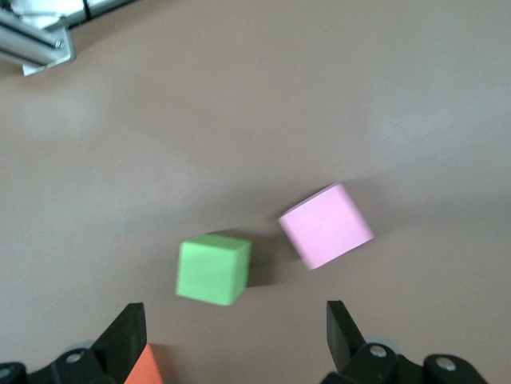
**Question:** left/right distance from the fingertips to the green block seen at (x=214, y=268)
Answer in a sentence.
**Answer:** Lining my fingers up with the green block seen at (x=214, y=268) takes a sideways move of 3.2 centimetres to the left.

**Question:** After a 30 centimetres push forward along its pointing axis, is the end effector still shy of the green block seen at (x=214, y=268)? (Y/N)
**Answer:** N

